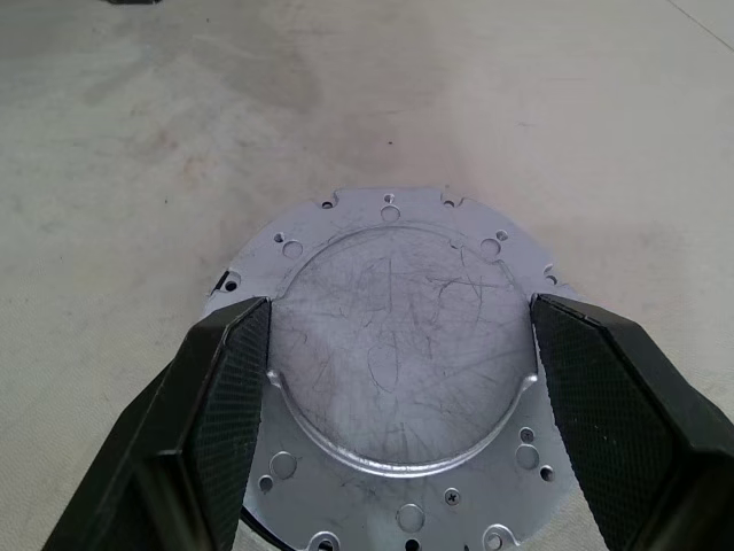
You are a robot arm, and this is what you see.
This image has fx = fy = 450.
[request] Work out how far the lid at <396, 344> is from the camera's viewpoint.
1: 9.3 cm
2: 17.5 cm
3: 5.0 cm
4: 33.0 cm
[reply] 1: 9.3 cm
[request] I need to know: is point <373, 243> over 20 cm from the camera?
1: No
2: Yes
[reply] 1: No
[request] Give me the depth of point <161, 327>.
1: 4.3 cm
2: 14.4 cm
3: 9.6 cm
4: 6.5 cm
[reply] 3: 9.6 cm
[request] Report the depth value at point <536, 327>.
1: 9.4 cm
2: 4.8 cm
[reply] 1: 9.4 cm
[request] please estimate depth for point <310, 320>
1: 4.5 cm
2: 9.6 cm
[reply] 2: 9.6 cm
